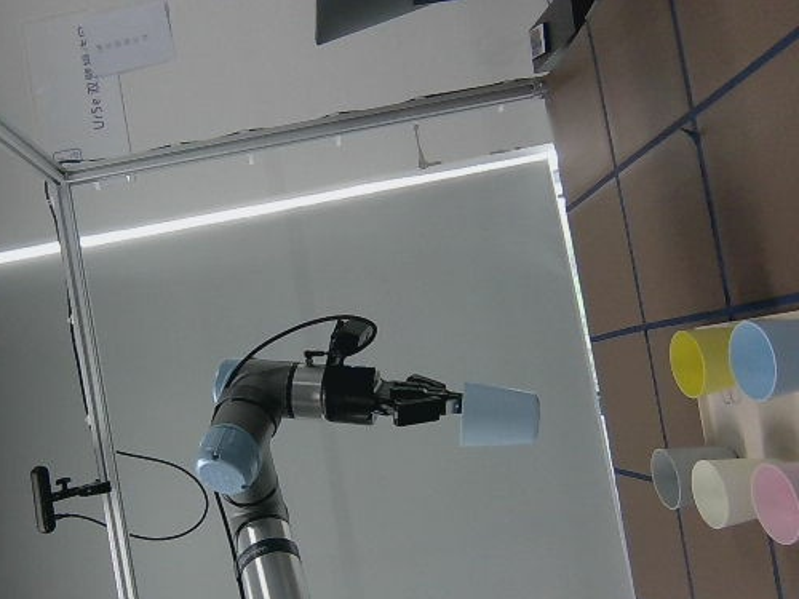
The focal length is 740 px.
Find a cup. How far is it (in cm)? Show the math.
Pixel: (764, 345)
Edges: (763, 320), (763, 400)
Size in the image = 400 - 320 = 80 px
Physical size: about 7.7 cm
Depth = focal length * physical size / size in the image = 740 * 7.7 / 80 = 71.2 cm
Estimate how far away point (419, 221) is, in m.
2.508
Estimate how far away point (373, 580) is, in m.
2.488
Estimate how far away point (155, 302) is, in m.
2.574
